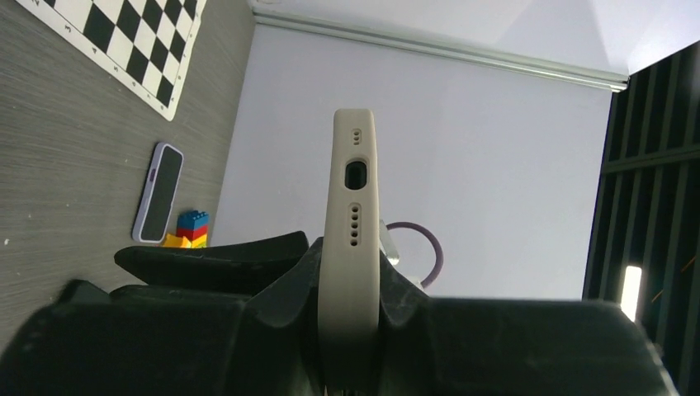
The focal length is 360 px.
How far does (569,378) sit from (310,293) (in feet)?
0.20

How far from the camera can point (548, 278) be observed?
35.22 inches

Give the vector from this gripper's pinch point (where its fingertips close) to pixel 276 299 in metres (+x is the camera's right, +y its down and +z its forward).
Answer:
(-0.013, 0.004, -0.070)

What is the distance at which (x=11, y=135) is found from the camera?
0.31 metres

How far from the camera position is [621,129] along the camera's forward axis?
2.45 metres

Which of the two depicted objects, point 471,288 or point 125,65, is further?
point 471,288

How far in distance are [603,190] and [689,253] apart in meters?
0.75

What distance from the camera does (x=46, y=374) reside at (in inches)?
1.18

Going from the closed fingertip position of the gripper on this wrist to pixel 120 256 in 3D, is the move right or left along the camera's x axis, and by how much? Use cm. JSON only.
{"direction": "left", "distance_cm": 12.4}

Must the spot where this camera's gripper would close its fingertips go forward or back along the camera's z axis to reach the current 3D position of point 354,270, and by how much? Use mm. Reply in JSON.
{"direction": "back", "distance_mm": 64}

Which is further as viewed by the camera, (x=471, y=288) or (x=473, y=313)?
(x=471, y=288)

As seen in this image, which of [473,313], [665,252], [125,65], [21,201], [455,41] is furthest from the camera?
[665,252]

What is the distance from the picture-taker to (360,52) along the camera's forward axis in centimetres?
89.8

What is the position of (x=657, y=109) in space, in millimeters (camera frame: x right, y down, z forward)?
(1946, -568, 2231)

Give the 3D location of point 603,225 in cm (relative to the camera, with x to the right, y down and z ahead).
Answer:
(180.5, 18.9, 250.8)

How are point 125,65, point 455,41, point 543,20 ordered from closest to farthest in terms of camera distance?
1. point 125,65
2. point 543,20
3. point 455,41

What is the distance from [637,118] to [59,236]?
120.13 inches

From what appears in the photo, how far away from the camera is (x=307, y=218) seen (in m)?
0.88

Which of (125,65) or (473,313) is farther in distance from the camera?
(125,65)

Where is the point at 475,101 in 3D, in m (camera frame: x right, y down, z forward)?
(0.318, -0.246, 0.901)

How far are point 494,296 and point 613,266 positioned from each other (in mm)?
2035

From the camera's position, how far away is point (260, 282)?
238mm

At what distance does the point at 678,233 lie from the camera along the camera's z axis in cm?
188.2

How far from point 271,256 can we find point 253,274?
0.02m

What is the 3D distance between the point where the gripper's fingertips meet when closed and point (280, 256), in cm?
10.5

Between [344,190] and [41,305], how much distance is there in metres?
0.44

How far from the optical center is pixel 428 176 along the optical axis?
893 mm
